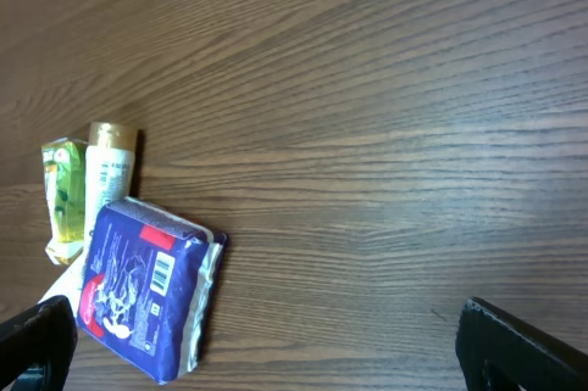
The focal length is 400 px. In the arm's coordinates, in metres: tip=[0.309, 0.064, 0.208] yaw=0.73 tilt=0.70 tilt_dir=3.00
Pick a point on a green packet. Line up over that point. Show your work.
Green packet: pixel (62, 151)
Where the gripper would land: (407, 245)
Error right in the image ≈ -0.346 m
Error up in the image ≈ 0.084 m
Image right, in the arm's axes = (cos(yaw), sin(yaw)) = (cos(0.73), sin(0.73)) = (0.745, 0.667)
Image up, in the arm's axes = (-sin(yaw), cos(yaw)) = (-0.667, 0.745)
Move = error right · image right + error up · image up = -0.346 · (0.745, 0.667) + 0.084 · (-0.667, 0.745) = (-0.314, -0.168) m
Goal = tip + move = (0.309, 0.064) + (-0.314, -0.168) = (-0.005, -0.104) m
Length of the move = √((-0.314)² + (-0.168)²) = 0.356 m
Lined up before the move (within 0.02 m)? 0.356 ≥ 0.02, so no
